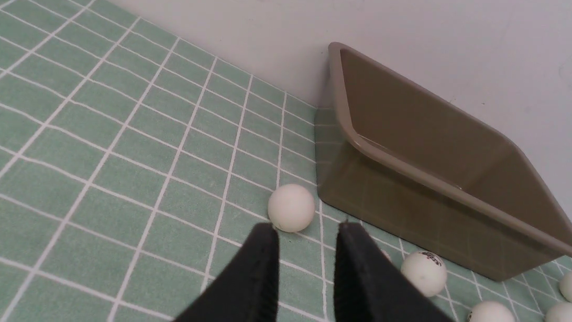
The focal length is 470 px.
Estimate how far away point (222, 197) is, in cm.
39.2
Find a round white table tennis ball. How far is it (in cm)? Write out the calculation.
Location: (292, 200)
Edges: (291, 184), (291, 232)
Size in pixels = 232 - 184 = 48 px
True size: about 3.9 cm
Depth = focal length * true size / size in pixels = 470 * 3.9 / 48 = 38.2 cm
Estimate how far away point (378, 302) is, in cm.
8.0
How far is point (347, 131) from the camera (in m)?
0.398
